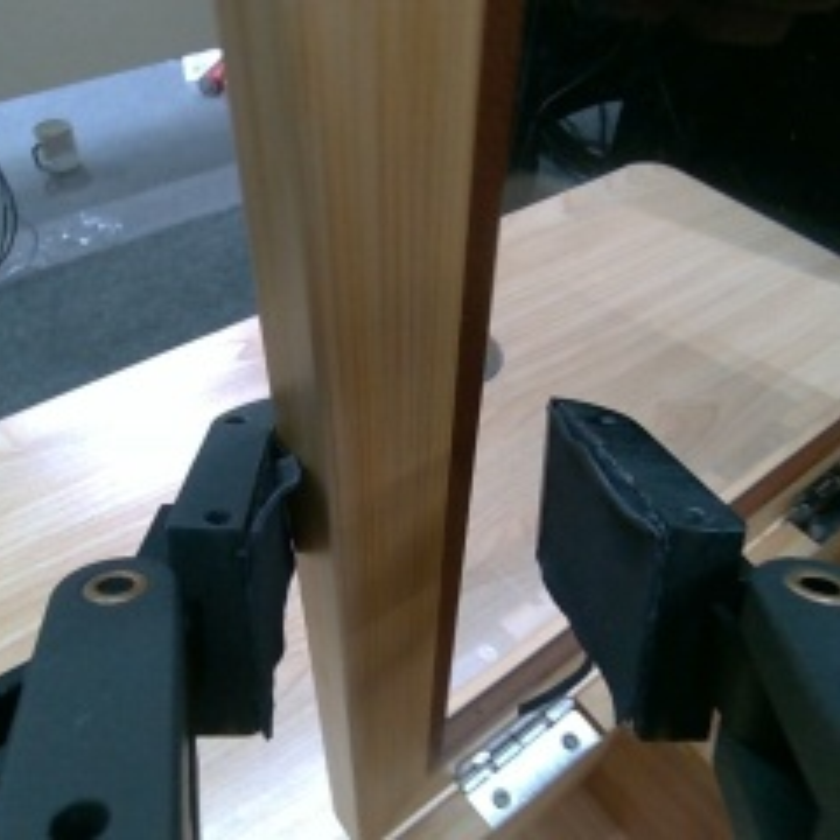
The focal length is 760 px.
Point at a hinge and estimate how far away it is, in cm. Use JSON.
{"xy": [526, 757], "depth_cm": 18.9}
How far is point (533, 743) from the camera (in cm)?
19.1
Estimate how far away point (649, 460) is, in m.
0.088
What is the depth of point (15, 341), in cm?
139.3
